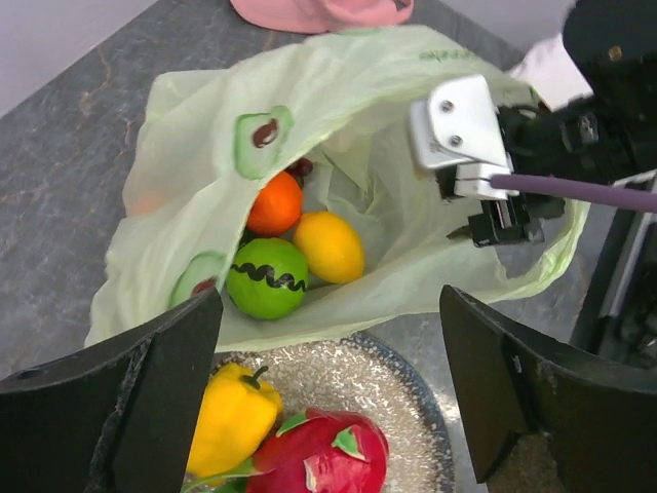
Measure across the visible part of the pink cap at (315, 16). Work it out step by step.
Actual span ≈ 25.0 cm
Endpoints: (242, 16), (409, 16)
Span in the image = 409 − 242 = 167 px
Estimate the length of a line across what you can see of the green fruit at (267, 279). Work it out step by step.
Actual span ≈ 7.8 cm
Endpoints: (254, 317), (282, 240)
Span in the image = √((282 − 254)² + (317 − 240)²) = 82 px
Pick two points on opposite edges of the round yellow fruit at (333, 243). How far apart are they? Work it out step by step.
Actual span ≈ 6.1 cm
Endpoints: (307, 260), (355, 231)
Span in the image = √((355 − 307)² + (260 − 231)²) = 56 px
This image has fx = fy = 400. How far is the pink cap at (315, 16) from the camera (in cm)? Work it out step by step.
Depth = focal length × actual span / span in the image = 400 × 25.0 / 167 = 59.9 cm
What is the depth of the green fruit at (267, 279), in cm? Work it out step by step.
Depth = focal length × actual span / span in the image = 400 × 7.8 / 82 = 38.0 cm
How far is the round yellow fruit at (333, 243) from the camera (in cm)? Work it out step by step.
Depth = focal length × actual span / span in the image = 400 × 6.1 / 56 = 43.6 cm
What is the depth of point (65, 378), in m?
0.070
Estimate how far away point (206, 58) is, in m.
0.537
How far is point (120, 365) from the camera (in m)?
0.081
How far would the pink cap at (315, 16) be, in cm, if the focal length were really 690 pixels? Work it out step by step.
Depth = focal length × actual span / span in the image = 690 × 25.0 / 167 = 103.3 cm
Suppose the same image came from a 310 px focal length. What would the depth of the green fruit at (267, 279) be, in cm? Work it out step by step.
Depth = focal length × actual span / span in the image = 310 × 7.8 / 82 = 29.5 cm
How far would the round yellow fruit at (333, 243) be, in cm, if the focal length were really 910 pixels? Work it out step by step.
Depth = focal length × actual span / span in the image = 910 × 6.1 / 56 = 99.1 cm
